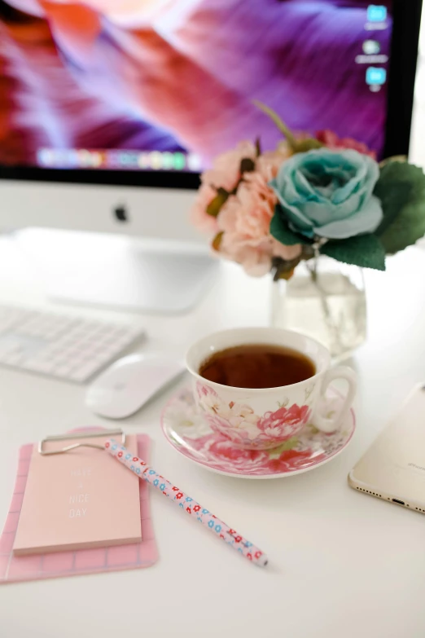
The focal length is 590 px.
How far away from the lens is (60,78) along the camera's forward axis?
77 cm

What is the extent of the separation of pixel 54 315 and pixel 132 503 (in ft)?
1.14

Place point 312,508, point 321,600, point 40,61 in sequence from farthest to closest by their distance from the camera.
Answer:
point 40,61, point 312,508, point 321,600

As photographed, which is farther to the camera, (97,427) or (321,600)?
(97,427)

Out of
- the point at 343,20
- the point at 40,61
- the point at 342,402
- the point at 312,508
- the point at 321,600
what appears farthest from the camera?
the point at 40,61

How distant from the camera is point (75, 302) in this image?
77 centimetres

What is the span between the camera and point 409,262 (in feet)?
2.89

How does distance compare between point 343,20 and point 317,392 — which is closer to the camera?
point 317,392

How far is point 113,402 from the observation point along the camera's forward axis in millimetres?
529

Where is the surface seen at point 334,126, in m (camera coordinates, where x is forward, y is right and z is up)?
(0.67, 0.14, 0.22)

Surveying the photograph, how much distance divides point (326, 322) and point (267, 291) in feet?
0.73

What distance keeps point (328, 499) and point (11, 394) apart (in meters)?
0.32

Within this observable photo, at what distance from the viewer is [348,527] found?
38cm

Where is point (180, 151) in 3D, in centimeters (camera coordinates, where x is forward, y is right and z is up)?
(75, -4, 21)

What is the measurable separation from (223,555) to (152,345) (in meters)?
0.32

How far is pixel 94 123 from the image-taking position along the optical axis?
0.78 meters

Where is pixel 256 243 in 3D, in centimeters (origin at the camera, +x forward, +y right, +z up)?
(50, 4, 6)

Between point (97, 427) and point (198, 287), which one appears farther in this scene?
point (198, 287)

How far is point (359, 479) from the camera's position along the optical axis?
415 millimetres

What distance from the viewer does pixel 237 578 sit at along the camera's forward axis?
0.35m

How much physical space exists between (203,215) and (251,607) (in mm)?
353

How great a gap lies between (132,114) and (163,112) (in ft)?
0.14

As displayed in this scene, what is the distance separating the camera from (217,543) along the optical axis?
0.38m
